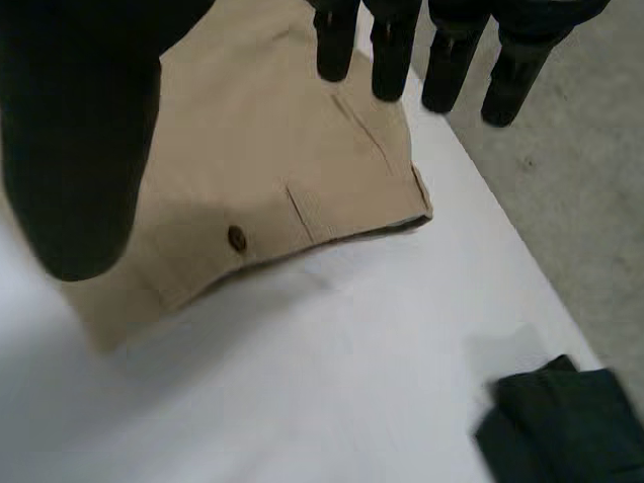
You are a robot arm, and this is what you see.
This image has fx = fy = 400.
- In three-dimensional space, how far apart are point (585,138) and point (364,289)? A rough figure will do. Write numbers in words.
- Forty-nine centimetres.
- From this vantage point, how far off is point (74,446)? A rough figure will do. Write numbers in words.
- Eighteen centimetres.
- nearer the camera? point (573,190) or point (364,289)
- Point (364,289).
